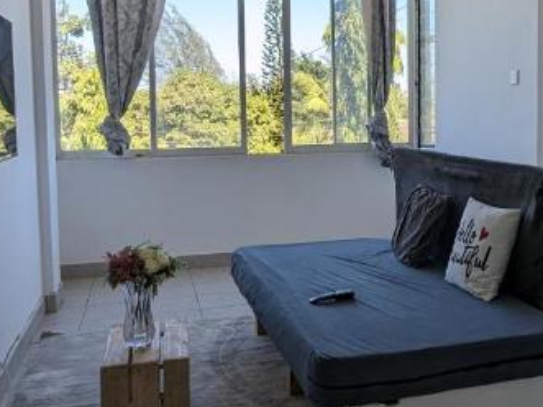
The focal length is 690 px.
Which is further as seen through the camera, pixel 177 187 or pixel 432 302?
pixel 177 187

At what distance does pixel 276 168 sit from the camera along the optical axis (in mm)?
5960

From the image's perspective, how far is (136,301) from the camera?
123 inches

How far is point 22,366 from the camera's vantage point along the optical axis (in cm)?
389

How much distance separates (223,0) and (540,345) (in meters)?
4.19

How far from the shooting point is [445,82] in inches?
212

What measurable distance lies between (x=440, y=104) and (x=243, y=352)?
2727mm

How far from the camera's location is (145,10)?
5551 mm

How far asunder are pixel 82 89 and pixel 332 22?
207 cm

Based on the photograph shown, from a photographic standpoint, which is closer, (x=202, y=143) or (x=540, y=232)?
(x=540, y=232)

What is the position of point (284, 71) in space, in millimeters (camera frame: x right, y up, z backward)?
(150, 1131, -5860)

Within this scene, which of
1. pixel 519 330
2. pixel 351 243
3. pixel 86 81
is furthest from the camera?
pixel 86 81

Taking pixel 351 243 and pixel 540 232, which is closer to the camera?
pixel 540 232

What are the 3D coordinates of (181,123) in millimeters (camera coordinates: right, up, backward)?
(-679, 668, -5836)

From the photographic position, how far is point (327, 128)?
601 cm

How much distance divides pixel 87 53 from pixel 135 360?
131 inches

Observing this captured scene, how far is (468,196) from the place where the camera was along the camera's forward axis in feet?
11.2

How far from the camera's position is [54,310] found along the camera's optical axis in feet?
16.1

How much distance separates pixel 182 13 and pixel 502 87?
8.74ft

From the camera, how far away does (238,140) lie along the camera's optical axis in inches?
233

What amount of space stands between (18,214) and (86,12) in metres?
2.12

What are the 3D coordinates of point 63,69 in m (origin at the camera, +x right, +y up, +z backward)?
(-1.53, 1.05, -5.64)

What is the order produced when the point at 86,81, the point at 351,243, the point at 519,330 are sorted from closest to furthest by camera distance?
the point at 519,330
the point at 351,243
the point at 86,81
